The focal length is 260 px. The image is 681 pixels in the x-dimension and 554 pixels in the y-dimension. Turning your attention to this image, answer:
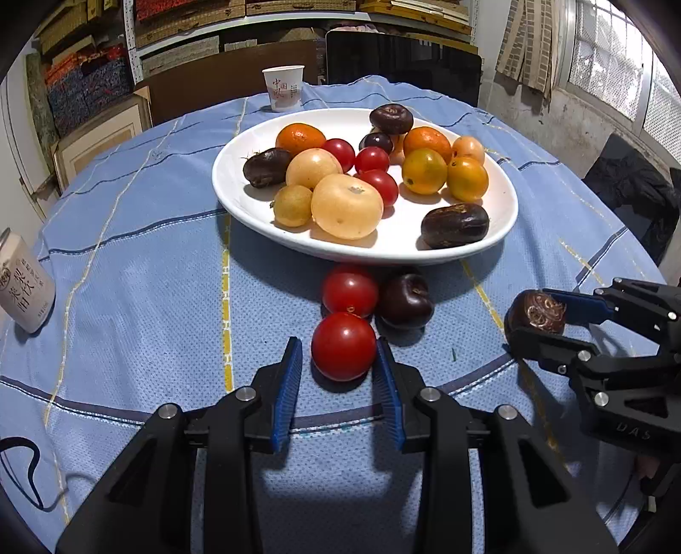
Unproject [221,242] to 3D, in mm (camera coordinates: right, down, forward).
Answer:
(-83, -28, 176)

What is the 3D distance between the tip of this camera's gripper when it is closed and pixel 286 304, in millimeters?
38

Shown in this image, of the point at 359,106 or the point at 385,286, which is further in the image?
the point at 359,106

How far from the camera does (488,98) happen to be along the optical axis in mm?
1175

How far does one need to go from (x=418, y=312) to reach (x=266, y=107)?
0.482 m

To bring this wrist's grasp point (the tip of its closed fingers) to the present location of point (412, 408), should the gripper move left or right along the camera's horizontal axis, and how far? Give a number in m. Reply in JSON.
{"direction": "right", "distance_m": 0.024}

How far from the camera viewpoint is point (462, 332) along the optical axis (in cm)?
13.4

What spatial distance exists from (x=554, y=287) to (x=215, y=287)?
0.238m

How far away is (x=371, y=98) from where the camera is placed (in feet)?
1.366

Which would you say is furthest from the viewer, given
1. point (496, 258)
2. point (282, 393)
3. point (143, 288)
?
point (496, 258)

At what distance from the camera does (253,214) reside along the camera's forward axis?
6.71 inches

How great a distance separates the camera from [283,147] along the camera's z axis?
0.195 meters

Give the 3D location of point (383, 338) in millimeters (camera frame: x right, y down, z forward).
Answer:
(21, 26, 117)

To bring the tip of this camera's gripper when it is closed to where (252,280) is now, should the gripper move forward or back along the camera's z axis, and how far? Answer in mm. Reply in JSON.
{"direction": "forward", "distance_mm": 25}

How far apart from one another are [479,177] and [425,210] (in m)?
0.055

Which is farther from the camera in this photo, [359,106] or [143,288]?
[359,106]

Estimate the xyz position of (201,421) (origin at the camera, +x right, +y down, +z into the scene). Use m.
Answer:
(-0.044, 0.045, 0.068)

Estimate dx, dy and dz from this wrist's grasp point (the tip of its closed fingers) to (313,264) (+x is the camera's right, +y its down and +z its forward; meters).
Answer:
(-0.014, -0.045, 0.032)

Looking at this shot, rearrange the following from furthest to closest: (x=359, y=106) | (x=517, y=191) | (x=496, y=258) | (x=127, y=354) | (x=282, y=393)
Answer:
(x=359, y=106)
(x=517, y=191)
(x=496, y=258)
(x=127, y=354)
(x=282, y=393)

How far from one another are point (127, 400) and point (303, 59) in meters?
1.379

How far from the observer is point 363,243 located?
0.159 meters

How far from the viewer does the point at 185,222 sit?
191 mm

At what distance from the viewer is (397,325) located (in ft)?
0.398

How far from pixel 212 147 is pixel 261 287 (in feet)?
0.863

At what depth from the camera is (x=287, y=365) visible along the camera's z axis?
98 mm

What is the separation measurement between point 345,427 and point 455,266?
122mm
